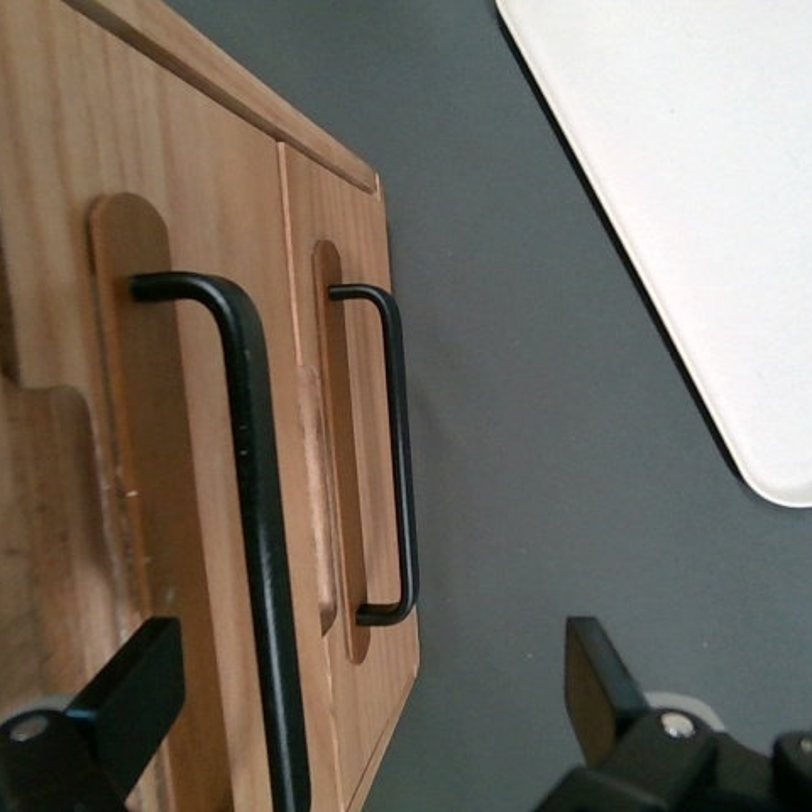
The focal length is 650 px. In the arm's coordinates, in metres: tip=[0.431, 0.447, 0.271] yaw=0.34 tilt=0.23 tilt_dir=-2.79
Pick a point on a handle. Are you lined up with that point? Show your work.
Handle: pixel (227, 303)
Going straight down, the gripper lands at: (495, 429)
Gap right in the image: about -0.038 m
Gap up in the image: about 0.078 m
Image right, in the arm's axes = (cos(yaw), sin(yaw)) = (cos(0.34), sin(0.34)) = (0.943, 0.333)
Image up, in the arm's axes = (-sin(yaw), cos(yaw)) = (-0.333, 0.943)
Move = gap right * image right + gap up * image up = -0.038 * (0.943, 0.333) + 0.078 * (-0.333, 0.943) = (-0.062, 0.061) m
Target = tip + move = (0.431, 0.447) + (-0.062, 0.061) = (0.369, 0.508) m
Length of the move = sqrt((-0.062)^2 + 0.061^2) = 0.087 m
Lined up (within 0.02 m)? 0.087 >= 0.02, so no
